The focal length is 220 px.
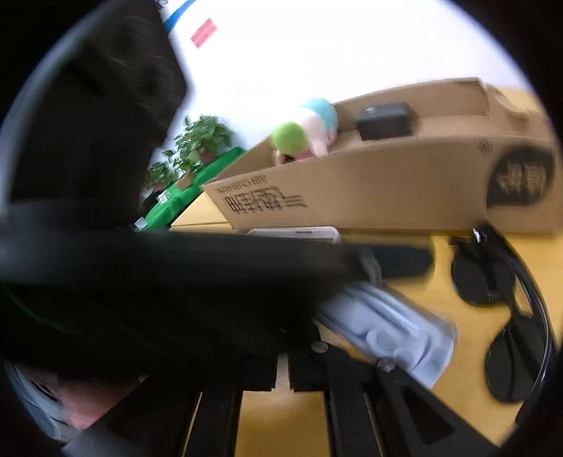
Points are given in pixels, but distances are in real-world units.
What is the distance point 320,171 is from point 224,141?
1.234 m

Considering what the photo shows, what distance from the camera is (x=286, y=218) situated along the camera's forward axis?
0.256 meters

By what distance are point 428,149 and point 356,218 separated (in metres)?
0.098

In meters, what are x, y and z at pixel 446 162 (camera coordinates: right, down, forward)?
(0.114, -0.056, 0.110)

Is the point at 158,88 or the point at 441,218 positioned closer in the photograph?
the point at 158,88

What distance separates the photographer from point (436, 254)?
0.480 feet

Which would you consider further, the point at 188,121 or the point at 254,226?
the point at 188,121

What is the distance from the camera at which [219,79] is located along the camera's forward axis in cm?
93.8

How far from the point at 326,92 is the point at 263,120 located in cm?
41.4

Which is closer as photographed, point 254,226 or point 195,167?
point 254,226

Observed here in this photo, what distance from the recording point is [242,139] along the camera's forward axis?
4.078 feet

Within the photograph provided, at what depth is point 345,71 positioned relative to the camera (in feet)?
2.179

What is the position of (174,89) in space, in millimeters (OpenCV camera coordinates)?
(-51, -73, 73)

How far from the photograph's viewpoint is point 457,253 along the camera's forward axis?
12.8cm

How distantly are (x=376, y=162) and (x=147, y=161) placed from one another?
149 millimetres

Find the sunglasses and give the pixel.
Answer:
(516, 360)

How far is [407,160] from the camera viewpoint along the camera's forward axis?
0.420 ft

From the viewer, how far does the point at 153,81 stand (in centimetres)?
5.6
